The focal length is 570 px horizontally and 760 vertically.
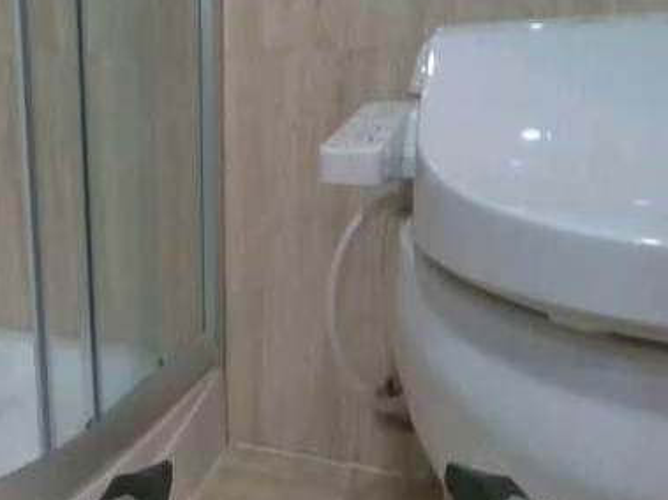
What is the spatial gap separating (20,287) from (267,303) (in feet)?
1.85

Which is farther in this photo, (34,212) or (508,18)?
(508,18)

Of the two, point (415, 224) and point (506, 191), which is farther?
point (415, 224)

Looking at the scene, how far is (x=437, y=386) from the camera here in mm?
442

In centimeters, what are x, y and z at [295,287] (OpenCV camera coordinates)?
(-7.6, 5.5, 109.1)

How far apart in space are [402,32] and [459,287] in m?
0.66

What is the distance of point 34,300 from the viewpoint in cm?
67.9

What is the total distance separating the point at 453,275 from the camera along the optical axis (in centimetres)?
42.4

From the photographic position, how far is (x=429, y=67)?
63.5 cm

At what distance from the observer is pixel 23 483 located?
660mm

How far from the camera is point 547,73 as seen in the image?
0.58 metres

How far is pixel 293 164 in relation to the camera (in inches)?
42.06

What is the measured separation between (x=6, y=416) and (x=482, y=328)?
3.055 ft

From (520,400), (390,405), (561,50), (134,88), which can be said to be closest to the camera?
(520,400)

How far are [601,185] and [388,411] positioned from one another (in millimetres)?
741

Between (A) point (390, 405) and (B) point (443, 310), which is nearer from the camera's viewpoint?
(B) point (443, 310)

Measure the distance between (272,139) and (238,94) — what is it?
3.60 inches

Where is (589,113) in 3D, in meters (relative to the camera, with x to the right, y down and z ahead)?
(0.206, -0.082, 0.490)

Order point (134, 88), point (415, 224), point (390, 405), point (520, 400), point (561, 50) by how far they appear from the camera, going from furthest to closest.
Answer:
point (390, 405), point (134, 88), point (561, 50), point (415, 224), point (520, 400)

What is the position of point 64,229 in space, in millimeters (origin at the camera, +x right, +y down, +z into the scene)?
(-346, -20, 708)

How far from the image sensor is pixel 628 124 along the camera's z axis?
0.46 m

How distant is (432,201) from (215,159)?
0.71 meters

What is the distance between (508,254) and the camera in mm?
367
